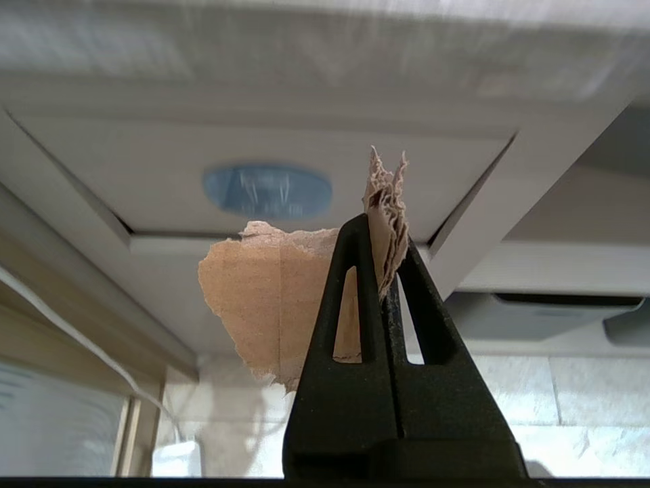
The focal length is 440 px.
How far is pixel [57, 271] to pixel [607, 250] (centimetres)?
66.4 cm
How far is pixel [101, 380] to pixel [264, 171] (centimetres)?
56.9 cm
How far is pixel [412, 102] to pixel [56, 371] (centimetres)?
58.2 cm
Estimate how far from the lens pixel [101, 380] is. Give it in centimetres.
70.3 cm
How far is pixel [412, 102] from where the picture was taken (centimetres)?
23.8 cm
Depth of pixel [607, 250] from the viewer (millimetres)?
593 mm
